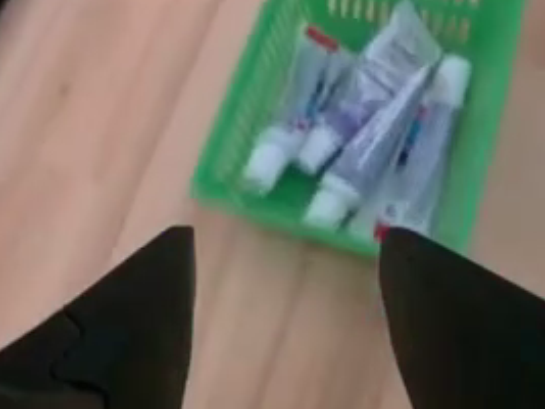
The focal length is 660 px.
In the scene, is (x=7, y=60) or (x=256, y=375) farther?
(x=7, y=60)

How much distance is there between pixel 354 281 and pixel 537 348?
248 millimetres

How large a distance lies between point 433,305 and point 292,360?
225 mm

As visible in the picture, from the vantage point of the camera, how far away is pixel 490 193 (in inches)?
12.82

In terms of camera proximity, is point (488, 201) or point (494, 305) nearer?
point (494, 305)

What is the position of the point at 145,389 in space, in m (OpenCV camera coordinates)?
(-0.014, 0.020, 0.074)

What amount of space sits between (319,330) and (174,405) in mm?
222

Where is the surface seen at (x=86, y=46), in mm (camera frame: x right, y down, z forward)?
(-109, -93, 375)

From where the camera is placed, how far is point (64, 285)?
32.4cm

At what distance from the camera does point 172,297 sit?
86 mm

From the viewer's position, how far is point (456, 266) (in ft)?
0.30

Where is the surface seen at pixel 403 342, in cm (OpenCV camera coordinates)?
(1.9, 2.0, 9.9)

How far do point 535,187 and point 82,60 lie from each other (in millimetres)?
252

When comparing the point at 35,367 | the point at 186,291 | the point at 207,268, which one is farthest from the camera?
the point at 207,268

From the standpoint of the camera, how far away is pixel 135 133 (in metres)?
0.35

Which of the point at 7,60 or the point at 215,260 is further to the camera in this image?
the point at 7,60

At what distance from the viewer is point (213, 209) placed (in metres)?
0.33

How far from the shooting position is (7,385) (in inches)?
2.36

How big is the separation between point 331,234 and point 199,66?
13.6 centimetres

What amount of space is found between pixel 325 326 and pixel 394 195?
6.9 centimetres

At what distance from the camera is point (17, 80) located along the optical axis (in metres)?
0.37

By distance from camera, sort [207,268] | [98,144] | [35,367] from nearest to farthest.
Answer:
[35,367] → [207,268] → [98,144]

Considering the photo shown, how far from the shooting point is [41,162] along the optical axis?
0.35 m
